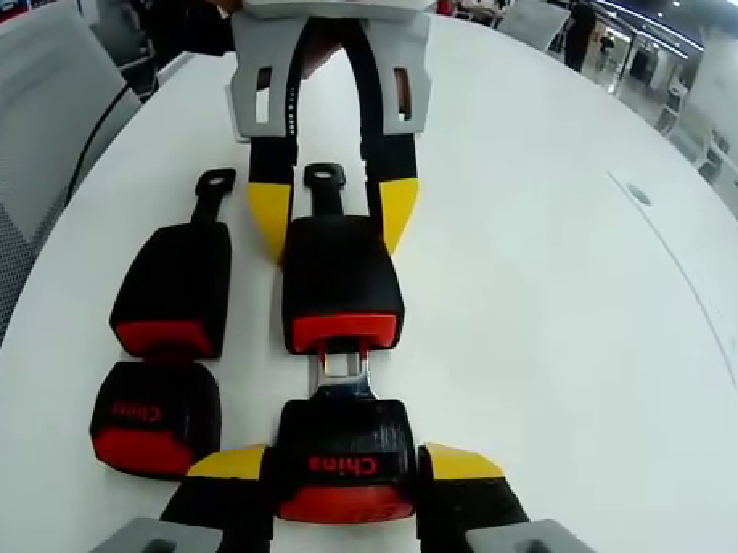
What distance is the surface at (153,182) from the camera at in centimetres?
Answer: 23.0 cm
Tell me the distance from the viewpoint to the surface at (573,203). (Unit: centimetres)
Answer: 28.2 cm
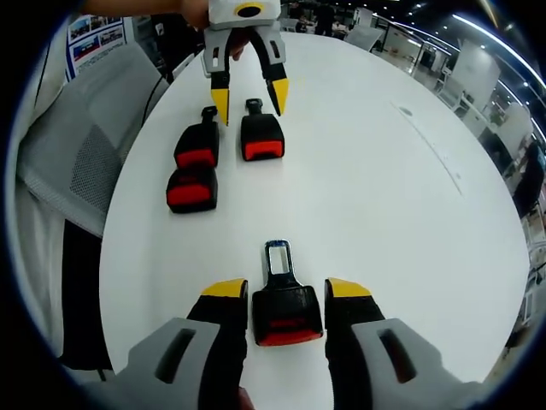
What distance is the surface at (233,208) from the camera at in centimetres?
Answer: 18.3 cm
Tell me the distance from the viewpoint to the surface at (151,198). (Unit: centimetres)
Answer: 18.6 cm
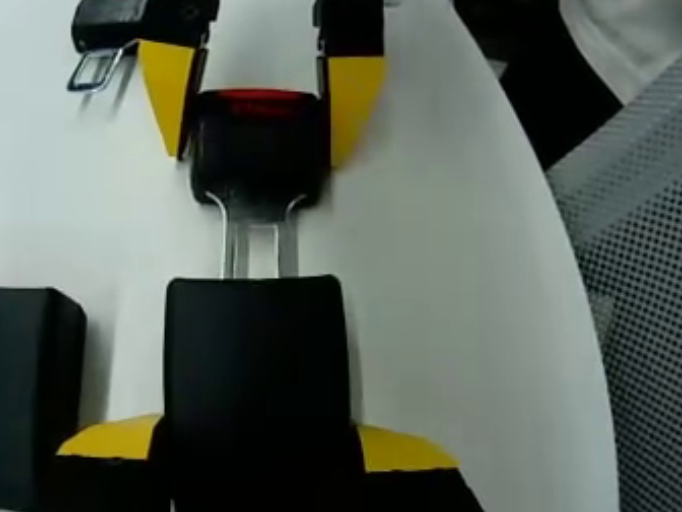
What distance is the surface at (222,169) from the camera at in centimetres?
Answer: 14.3 cm
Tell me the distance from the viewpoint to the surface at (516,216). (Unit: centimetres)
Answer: 18.1 cm
